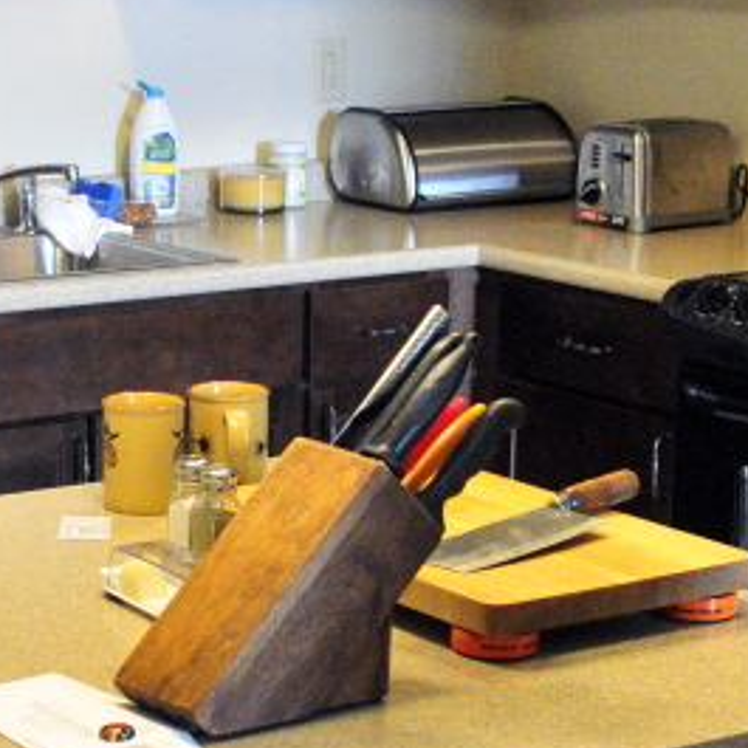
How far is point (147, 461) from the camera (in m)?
2.473
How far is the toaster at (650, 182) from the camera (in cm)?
443.8
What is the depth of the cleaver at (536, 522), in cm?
215.4
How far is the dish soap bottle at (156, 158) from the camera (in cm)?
455.5
